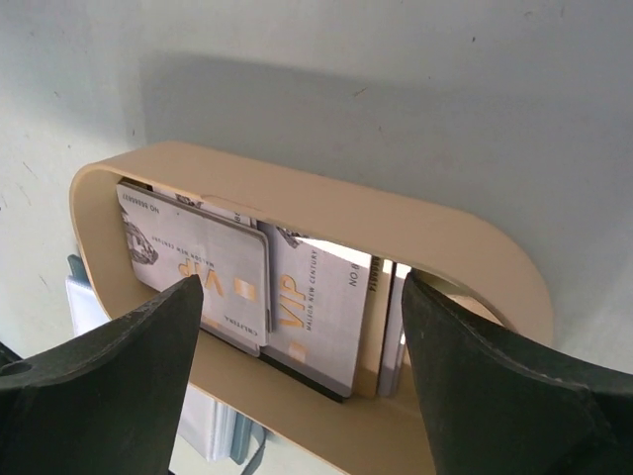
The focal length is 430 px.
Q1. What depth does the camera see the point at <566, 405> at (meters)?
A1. 0.058 m

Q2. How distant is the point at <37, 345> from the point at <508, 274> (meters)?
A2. 0.475 m

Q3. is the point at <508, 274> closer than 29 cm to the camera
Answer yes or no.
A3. yes

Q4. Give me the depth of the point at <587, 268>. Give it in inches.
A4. 5.1 in

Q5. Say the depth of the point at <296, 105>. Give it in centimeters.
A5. 15.5 cm

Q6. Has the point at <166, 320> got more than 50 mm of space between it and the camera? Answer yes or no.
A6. yes

